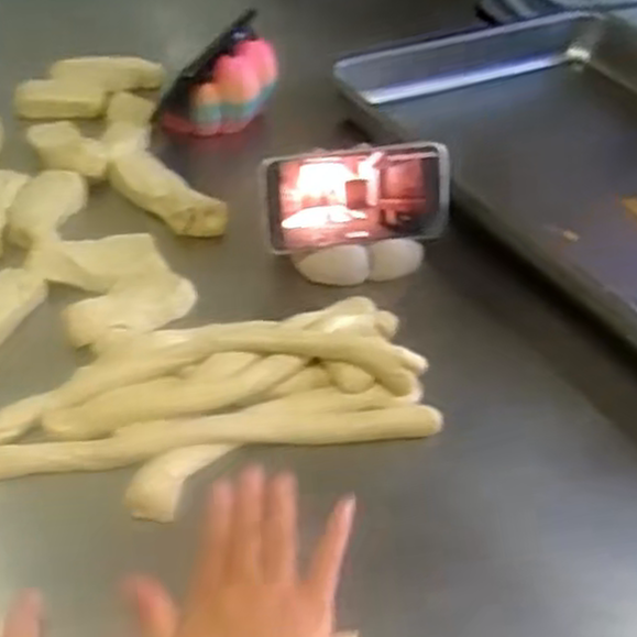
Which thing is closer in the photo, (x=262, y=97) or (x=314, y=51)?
(x=262, y=97)

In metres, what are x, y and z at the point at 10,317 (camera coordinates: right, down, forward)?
(-0.235, -0.001, 0.596)

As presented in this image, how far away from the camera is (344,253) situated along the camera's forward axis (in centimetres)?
69.8

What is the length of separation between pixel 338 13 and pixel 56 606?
960 millimetres

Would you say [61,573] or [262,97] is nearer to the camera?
[61,573]

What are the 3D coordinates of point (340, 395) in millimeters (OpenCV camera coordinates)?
(11, 55, 564)

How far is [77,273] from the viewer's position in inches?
25.24

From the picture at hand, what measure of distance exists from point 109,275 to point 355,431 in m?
0.240

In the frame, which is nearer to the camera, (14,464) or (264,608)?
(264,608)

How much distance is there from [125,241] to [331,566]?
351 mm

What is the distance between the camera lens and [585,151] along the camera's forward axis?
1.323 metres

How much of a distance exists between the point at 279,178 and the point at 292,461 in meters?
0.248

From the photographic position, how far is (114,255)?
2.174 ft

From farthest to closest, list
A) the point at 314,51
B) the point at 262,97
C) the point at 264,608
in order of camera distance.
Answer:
1. the point at 314,51
2. the point at 262,97
3. the point at 264,608

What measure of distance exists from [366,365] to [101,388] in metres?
0.184

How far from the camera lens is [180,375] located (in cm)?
56.1

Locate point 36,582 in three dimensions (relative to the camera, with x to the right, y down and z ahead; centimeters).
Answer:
(-24.0, 22.3, 63.8)

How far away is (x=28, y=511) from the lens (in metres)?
0.643

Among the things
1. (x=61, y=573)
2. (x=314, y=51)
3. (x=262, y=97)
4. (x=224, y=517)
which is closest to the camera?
(x=224, y=517)

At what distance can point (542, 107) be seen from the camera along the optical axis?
134.1cm

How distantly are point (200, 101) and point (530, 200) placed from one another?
0.732 m

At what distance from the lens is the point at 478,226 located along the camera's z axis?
760 mm

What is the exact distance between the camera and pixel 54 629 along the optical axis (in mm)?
633
